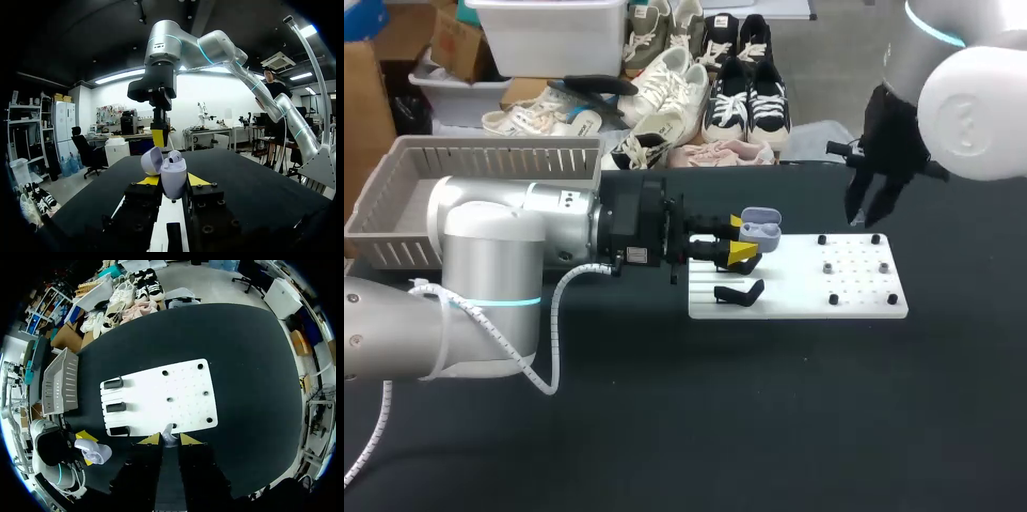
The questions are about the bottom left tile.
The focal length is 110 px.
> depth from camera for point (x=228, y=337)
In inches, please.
The camera is 9.4 inches from point (x=228, y=337).
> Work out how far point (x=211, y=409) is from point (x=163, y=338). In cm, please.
The distance is about 21.5 centimetres.
